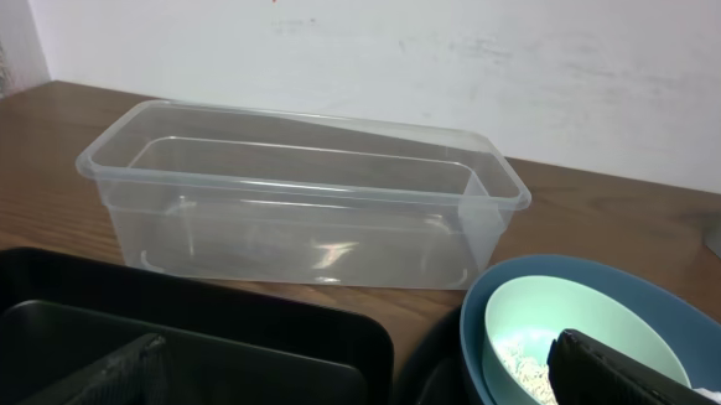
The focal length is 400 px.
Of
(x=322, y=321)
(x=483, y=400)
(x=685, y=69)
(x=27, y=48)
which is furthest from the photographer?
(x=27, y=48)

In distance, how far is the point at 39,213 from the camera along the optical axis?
353 mm

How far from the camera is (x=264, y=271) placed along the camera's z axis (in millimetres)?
320

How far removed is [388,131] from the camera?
1.268 feet

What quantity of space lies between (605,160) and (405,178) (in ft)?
1.200

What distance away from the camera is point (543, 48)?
521mm

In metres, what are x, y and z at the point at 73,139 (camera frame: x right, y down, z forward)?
(-0.336, -0.074, 0.470)

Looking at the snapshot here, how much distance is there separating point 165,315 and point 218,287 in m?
0.047

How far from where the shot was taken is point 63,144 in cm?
45.9

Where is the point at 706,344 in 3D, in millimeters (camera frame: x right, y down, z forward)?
(238, 98, 270)

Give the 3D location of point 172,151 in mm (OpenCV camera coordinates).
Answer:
(-174, -47, 372)

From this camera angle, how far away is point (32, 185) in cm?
38.7

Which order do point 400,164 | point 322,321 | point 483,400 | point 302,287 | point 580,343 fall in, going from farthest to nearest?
point 400,164, point 302,287, point 322,321, point 483,400, point 580,343

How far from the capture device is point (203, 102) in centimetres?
61.5

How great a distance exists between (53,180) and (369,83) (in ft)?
1.270

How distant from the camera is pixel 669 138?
56.3 cm

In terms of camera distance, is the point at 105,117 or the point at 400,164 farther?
the point at 105,117

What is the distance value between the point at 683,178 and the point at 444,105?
1.236ft

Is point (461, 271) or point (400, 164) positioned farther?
point (400, 164)

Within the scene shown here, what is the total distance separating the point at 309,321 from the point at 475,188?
0.208m

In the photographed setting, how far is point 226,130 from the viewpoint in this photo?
37.4cm

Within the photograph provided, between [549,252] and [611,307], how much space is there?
0.472 ft
